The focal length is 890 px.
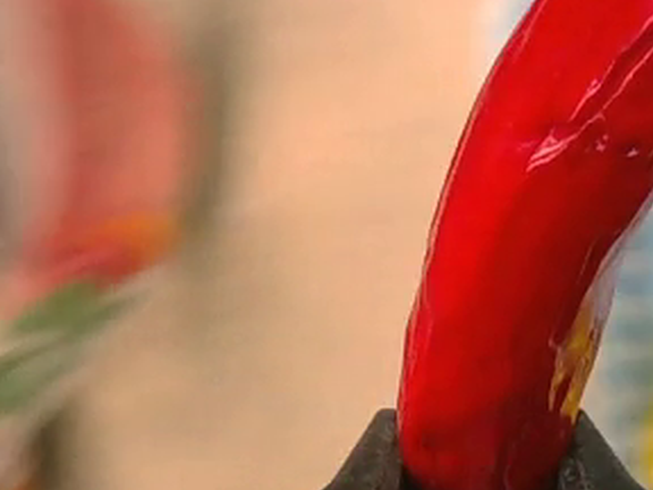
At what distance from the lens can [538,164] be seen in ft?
0.293

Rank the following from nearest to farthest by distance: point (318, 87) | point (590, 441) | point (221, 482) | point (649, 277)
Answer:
point (590, 441), point (649, 277), point (318, 87), point (221, 482)

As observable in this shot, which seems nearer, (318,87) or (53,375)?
(318,87)

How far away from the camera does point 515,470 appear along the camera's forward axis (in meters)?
0.112

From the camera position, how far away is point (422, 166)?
35.7cm

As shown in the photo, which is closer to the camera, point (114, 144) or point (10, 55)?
point (114, 144)

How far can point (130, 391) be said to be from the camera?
485 millimetres

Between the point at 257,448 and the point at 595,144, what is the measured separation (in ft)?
1.193

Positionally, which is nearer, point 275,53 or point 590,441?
point 590,441

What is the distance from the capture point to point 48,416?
1.725ft

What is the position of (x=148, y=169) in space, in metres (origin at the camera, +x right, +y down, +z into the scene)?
(-0.075, -0.032, 0.412)

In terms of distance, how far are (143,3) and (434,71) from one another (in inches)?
6.61

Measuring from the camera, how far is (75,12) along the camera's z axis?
437 millimetres

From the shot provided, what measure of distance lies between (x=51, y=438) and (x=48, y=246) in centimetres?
16.9

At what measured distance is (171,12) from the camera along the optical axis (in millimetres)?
442

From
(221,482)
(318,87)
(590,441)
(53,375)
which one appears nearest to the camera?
(590,441)

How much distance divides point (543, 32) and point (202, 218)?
0.360 meters

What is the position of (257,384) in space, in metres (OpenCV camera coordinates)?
(-0.031, 0.066, 0.425)

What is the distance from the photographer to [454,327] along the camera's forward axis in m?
0.102

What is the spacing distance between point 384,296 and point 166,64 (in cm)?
15.4

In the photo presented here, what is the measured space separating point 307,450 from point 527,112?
0.338 m

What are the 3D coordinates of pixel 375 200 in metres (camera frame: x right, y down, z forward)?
(0.021, -0.018, 0.373)

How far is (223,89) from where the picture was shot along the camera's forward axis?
42.4 centimetres
